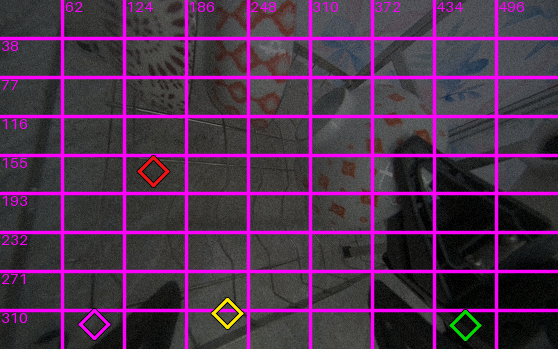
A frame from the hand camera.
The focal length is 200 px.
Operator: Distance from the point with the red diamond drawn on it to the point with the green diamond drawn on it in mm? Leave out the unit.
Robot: 235
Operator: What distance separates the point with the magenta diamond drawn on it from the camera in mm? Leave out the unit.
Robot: 135
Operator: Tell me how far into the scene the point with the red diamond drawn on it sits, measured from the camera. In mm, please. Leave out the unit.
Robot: 183
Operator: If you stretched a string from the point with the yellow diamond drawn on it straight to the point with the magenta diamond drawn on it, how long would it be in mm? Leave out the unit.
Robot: 97
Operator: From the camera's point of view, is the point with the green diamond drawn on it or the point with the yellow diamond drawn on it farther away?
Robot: point with the yellow diamond drawn on it
